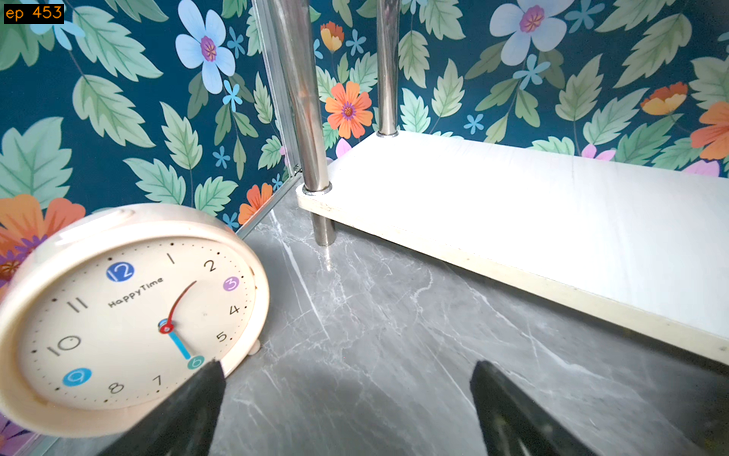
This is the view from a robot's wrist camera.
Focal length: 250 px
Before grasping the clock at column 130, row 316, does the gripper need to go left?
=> yes
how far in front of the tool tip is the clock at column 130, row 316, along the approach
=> Roughly 1.7 in.
